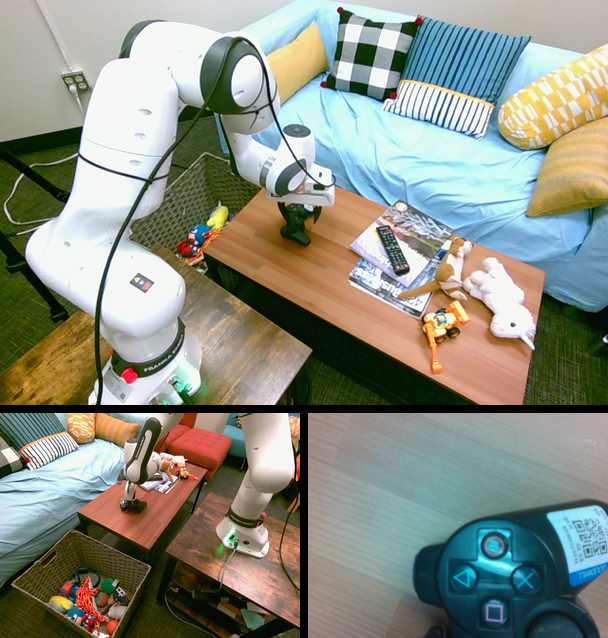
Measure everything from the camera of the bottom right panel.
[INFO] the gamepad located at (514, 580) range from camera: 4.7 inches.
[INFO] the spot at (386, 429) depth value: 6.6 inches.
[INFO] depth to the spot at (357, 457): 6.6 inches.
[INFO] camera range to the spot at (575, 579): 4.8 inches.
